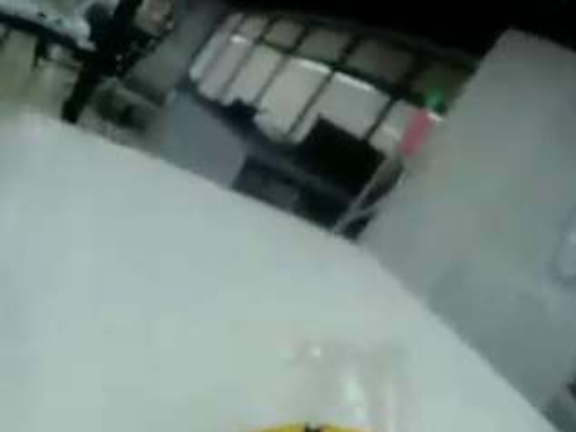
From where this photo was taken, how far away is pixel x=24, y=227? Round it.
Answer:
23 cm, roughly.
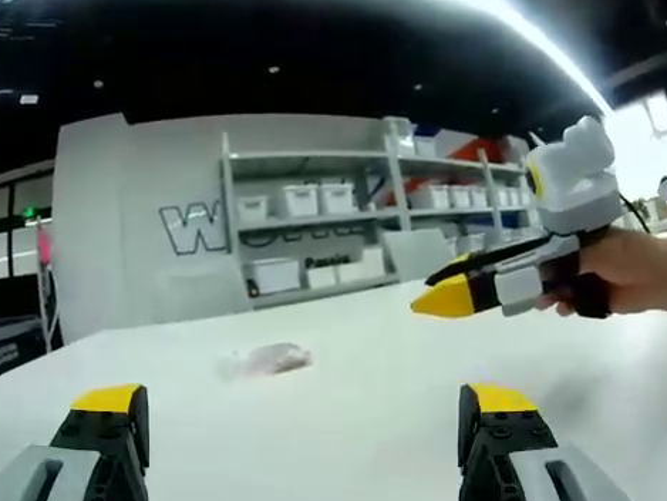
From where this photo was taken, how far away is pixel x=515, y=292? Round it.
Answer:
17 cm, roughly.
